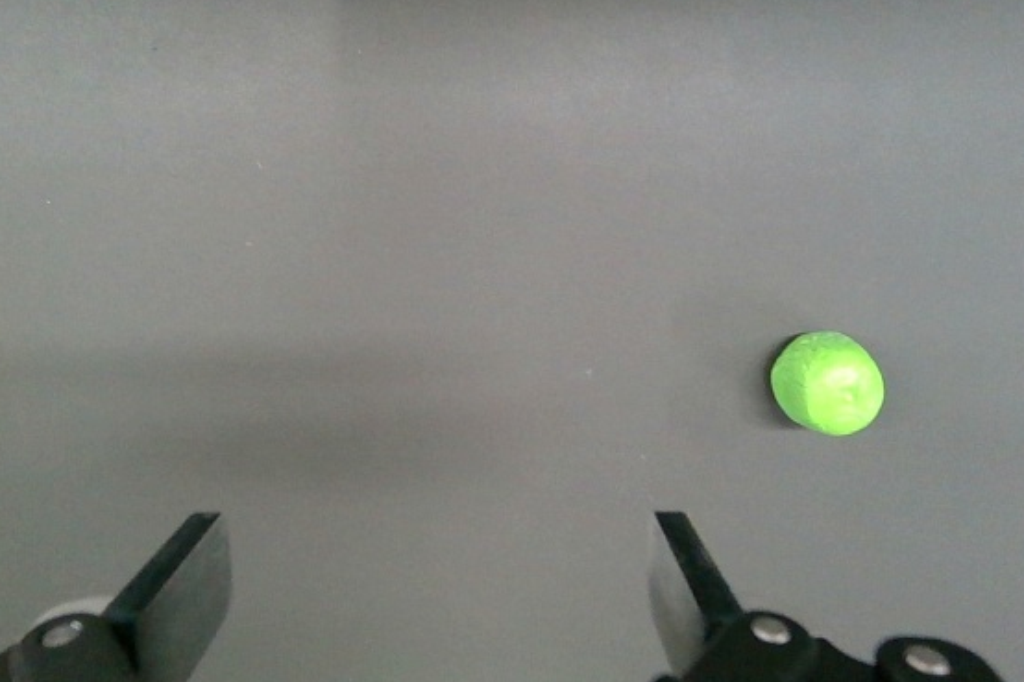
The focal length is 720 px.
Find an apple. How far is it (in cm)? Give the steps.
Position in the image: (828, 381)
Edge pixels: (827, 331), (827, 435)
Size in pixels = 435 - 331 = 104 px
True size ~ 7.9 cm
Distance from the camera = focal length * true size / size in pixels = 720 * 7.9 / 104 = 54.7 cm
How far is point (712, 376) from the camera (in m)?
0.579
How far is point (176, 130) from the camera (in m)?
0.554
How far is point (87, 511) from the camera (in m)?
0.612
